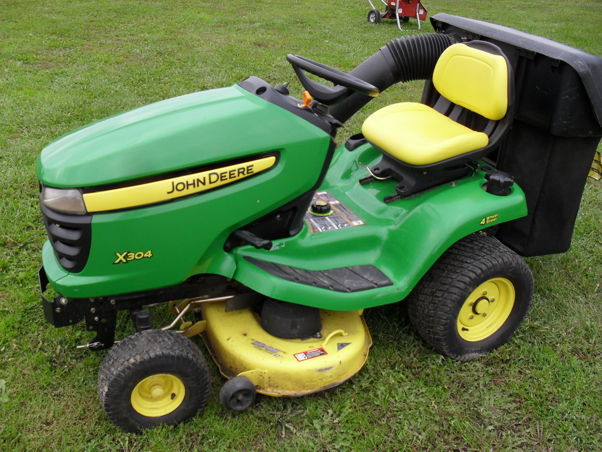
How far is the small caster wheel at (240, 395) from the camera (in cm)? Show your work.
Opposite edges: (219, 393), (256, 393)
True size ≈ 13.2 cm
Size in pixels = 256 − 219 = 37 px
Focal length ≈ 610 px
Distance from the camera = focal length × true size / size in pixels = 610 × 13.2 / 37 = 217.6 cm
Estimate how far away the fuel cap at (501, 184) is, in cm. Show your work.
Opposite edges: (486, 183), (513, 183)
True size ≈ 10.3 cm
Size in pixels = 513 − 486 = 27 px
Distance from the camera = focal length × true size / size in pixels = 610 × 10.3 / 27 = 232.7 cm
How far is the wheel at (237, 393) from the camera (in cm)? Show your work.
Opposite edges: (219, 394), (256, 393)
True size ≈ 13.2 cm
Size in pixels = √((256 − 219)² + (394 − 393)²) = 37 px
Distance from the camera = focal length × true size / size in pixels = 610 × 13.2 / 37 = 217.6 cm
